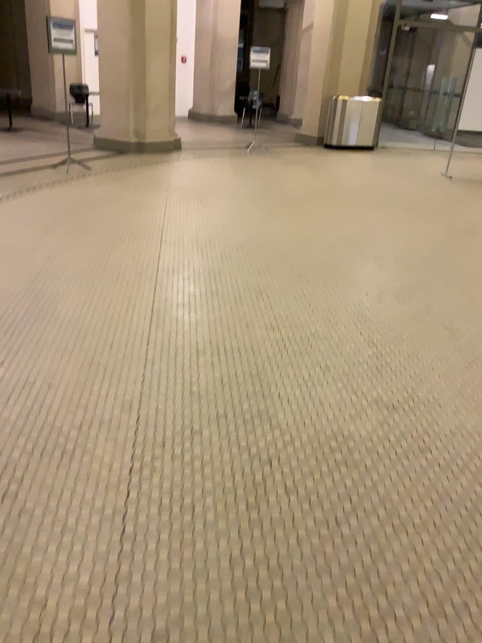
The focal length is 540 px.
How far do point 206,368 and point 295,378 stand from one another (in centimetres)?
47

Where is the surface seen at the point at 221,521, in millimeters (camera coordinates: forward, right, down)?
(1911, -68, 703)

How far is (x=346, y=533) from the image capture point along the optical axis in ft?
6.23

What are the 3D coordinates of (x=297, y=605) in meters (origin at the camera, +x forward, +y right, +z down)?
(1.63, 0.17, 0.85)

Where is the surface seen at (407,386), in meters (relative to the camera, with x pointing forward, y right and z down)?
(2.85, 0.88, 0.34)

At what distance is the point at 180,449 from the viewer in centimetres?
225

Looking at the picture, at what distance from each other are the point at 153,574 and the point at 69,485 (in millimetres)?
521

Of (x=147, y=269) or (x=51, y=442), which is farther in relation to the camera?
(x=147, y=269)

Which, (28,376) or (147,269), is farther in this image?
(147,269)

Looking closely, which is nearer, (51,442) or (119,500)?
(119,500)

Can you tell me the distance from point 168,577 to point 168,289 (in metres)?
2.40

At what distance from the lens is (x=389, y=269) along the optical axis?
4.57m

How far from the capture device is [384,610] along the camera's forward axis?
164 cm

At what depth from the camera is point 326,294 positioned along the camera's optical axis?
3.96 m

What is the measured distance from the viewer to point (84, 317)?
3.34m

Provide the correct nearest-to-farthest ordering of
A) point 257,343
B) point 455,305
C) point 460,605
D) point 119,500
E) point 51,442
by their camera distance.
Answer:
point 460,605
point 119,500
point 51,442
point 257,343
point 455,305

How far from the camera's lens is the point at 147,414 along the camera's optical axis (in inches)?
96.9

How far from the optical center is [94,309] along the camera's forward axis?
345cm

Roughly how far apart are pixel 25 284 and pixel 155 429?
1.93 metres

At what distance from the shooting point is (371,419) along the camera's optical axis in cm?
255

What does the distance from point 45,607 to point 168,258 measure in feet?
10.3

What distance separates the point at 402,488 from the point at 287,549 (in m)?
0.58

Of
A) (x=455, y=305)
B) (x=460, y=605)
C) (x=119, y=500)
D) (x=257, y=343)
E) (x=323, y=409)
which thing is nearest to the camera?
(x=460, y=605)
